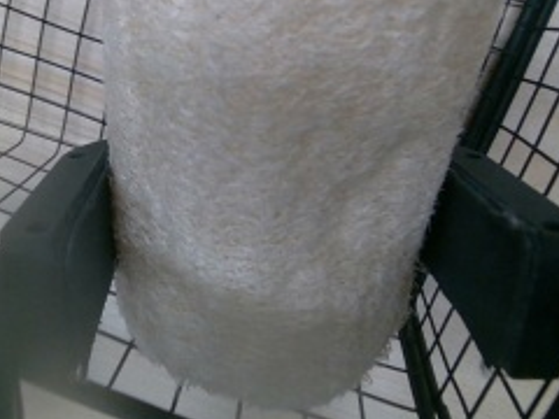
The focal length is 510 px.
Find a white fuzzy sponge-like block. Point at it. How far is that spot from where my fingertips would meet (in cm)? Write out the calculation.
Where the fingertips would meet: pixel (262, 182), depth: about 11.2 cm
White fuzzy sponge-like block: pixel (296, 45), depth: about 5.5 cm
Forward = object depth - fingertip depth = 5.5 - 11.2 = -5.7 cm
Right of the fingertips: about -0.1 cm
Down from the fingertips: about -1.9 cm
Total distance = sqrt(forward^2 + right^2 + down^2) = sqrt((-5.7)^2 + (-0.1)^2 + (-1.9)^2) = 6.0 cm
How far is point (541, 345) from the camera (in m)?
0.07
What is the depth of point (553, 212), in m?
0.07
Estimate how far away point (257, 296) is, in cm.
6.7
